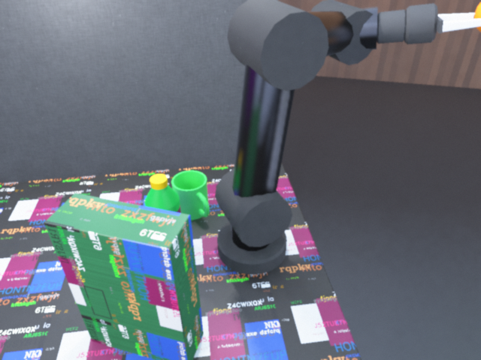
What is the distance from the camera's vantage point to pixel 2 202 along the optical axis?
886mm

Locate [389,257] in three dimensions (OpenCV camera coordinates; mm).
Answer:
(652, 340, 1703)

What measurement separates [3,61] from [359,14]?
829 mm

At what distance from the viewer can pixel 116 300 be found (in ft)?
1.677

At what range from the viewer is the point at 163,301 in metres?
0.481

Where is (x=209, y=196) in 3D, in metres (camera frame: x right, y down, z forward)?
(-0.072, 0.037, 0.898)

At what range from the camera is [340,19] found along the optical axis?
674mm

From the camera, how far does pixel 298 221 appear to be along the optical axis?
2.697ft

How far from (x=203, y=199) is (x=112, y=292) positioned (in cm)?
31.1

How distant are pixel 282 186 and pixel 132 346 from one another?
19.45 inches

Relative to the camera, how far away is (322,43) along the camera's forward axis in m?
0.509

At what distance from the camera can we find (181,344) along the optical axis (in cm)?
52.8

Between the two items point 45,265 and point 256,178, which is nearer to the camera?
point 256,178

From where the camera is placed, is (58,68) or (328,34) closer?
(328,34)

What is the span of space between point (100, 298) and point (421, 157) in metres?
2.265

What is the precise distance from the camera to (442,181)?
2.158m

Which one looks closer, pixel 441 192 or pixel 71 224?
pixel 71 224

